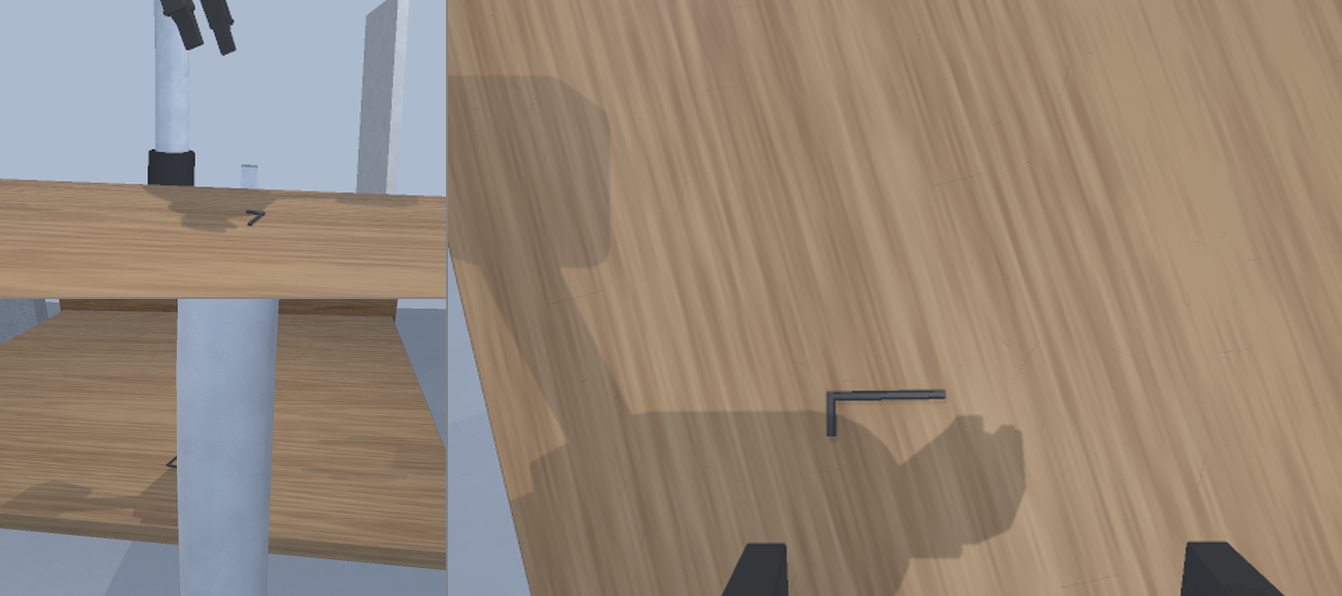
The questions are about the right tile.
(1) Determine how far the end effector tips are from the hex key seen at (874, 395). Roughly is fine.
Solution: It measures 7in.
